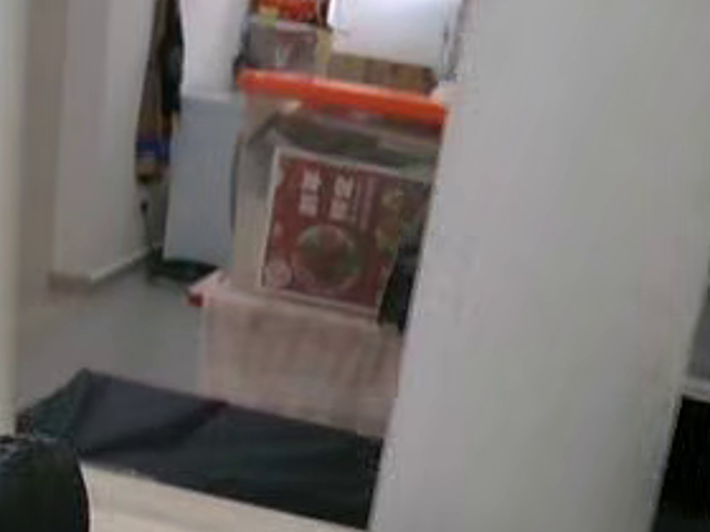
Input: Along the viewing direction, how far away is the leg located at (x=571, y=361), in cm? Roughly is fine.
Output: 10 centimetres
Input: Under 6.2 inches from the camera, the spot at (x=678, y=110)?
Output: yes
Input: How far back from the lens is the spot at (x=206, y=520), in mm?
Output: 654 millimetres
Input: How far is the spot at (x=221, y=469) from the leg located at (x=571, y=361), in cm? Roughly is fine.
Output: 77 centimetres
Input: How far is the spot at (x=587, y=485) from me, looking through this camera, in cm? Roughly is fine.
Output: 10 centimetres
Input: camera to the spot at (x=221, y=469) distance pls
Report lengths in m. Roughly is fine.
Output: 0.84 metres
